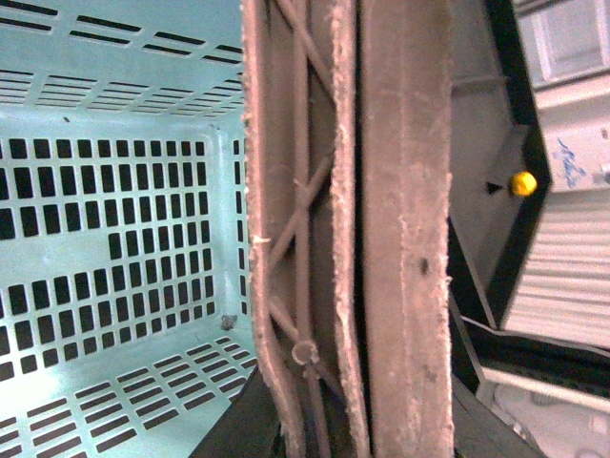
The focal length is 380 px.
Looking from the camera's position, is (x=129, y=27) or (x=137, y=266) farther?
(x=137, y=266)

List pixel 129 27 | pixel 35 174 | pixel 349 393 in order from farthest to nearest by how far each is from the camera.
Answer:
pixel 35 174, pixel 129 27, pixel 349 393

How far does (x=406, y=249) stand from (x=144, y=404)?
0.934ft

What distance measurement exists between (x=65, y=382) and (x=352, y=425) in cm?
30.6

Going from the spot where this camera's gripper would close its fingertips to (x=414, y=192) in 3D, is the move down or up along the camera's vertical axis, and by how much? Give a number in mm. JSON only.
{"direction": "up", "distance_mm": 29}

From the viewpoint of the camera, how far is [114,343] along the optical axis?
0.314m

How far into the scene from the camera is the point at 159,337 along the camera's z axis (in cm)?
33.7

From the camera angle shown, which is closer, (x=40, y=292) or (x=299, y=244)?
(x=299, y=244)

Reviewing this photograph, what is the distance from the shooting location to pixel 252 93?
0.072 m

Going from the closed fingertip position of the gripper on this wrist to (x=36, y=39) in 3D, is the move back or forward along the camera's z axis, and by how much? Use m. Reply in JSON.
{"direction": "forward", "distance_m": 0.064}

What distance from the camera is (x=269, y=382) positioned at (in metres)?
0.070

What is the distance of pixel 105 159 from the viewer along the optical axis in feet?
0.966

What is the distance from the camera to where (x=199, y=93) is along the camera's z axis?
257 mm

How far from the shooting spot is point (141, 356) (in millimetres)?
327

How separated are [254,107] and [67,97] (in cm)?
22.5

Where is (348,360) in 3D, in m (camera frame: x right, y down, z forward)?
(0.008, 0.023, 0.068)

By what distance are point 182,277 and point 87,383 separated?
11.1cm

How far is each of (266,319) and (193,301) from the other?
0.304 metres

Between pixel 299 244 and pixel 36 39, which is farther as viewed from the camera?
pixel 36 39

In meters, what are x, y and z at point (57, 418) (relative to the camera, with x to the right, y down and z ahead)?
(-0.175, 0.132, 0.267)

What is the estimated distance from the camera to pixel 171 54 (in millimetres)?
196

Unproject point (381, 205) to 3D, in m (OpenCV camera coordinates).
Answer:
(0.014, -0.005, 0.070)

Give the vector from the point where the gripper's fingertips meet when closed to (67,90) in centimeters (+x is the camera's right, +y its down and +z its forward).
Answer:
(-15.1, -10.7, 12.4)

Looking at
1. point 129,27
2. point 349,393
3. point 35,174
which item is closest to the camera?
point 349,393

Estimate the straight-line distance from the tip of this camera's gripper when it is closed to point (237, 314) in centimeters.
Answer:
29.0

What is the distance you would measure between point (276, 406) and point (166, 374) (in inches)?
11.24

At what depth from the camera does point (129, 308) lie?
320mm
